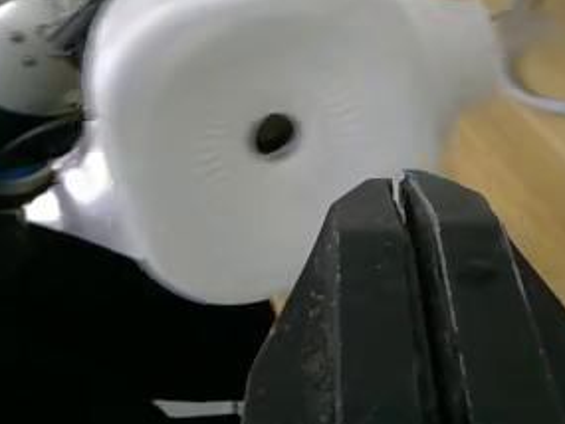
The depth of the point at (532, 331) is 2.6 inches.
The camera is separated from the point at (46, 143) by 14.2 inches.
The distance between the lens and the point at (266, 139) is 5.4 inches.
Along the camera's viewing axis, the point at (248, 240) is 5.6 inches out.
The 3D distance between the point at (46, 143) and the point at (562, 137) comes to 9.3 inches.
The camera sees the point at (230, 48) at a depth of 4.9 inches.
